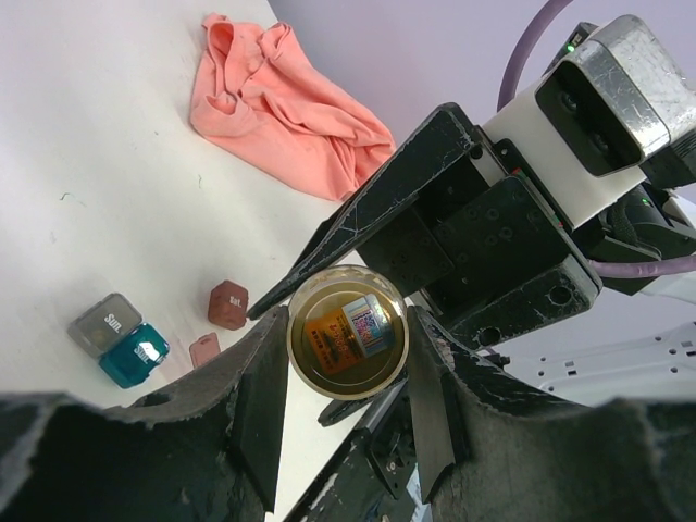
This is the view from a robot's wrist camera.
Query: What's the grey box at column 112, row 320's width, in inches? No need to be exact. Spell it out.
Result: One inch.
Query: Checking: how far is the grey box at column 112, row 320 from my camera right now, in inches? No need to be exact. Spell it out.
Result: Eleven inches.
